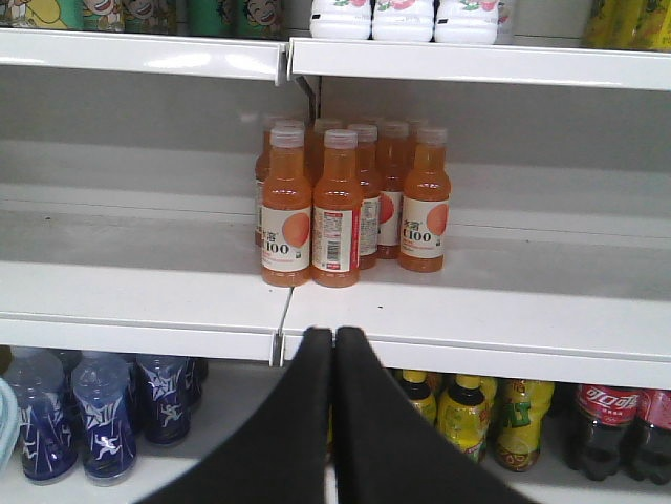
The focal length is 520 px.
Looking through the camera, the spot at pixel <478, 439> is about 26.4 inches away.
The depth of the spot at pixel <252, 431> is 3.0 inches.
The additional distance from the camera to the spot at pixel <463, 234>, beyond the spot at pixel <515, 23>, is 5.8 inches.
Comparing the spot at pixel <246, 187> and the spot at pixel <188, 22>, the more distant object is the spot at pixel <246, 187>.
